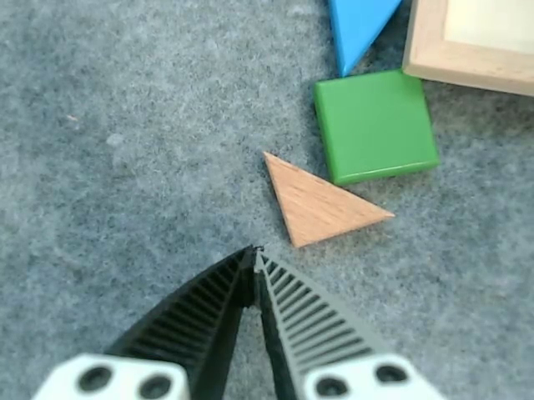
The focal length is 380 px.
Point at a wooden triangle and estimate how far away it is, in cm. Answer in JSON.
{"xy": [321, 202], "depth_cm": 12.6}
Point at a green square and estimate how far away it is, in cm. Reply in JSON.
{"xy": [375, 125], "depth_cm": 12.6}
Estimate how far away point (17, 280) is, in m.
0.140
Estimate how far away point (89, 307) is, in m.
0.137
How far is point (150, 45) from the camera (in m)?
0.142
